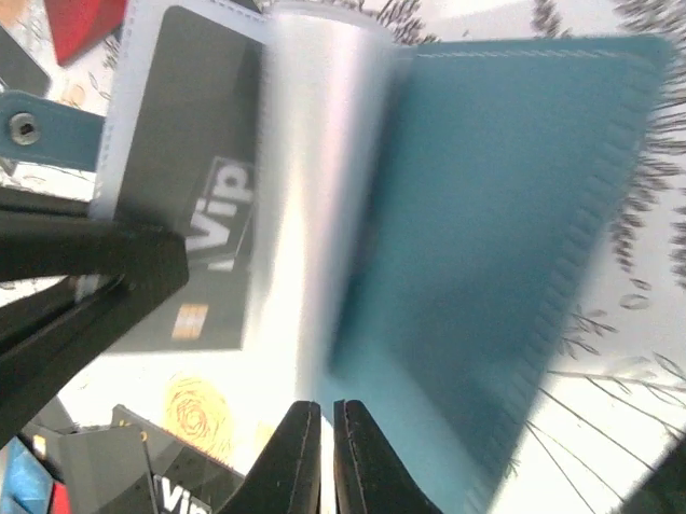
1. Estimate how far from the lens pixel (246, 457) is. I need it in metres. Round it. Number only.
0.16
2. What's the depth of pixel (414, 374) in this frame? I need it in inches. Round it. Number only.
4
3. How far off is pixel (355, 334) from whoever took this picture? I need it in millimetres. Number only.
119
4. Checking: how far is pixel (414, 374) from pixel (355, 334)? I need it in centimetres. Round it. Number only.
2
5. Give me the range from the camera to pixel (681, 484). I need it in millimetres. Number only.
108
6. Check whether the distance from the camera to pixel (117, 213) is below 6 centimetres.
no
